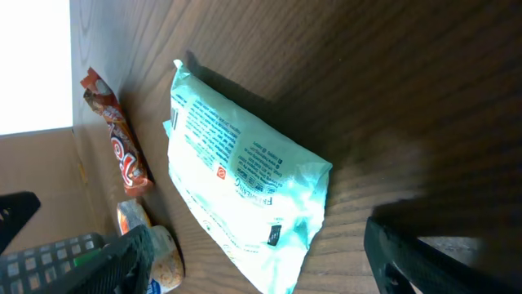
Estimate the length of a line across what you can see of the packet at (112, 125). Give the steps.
True span ≈ 16.6 cm
Edges: (88, 69), (142, 194)
Span in pixels = √((142 − 88)² + (194 − 69)²) = 136 px
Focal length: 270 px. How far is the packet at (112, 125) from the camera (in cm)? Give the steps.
Distance = focal length × true span ÷ span in pixels = 270 × 16.6 ÷ 136 = 33.0 cm
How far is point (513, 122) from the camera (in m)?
0.060
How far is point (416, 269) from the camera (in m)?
0.072
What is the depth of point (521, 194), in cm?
6.2
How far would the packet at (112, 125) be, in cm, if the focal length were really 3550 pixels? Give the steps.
Distance = focal length × true span ÷ span in pixels = 3550 × 16.6 ÷ 136 = 433.3 cm
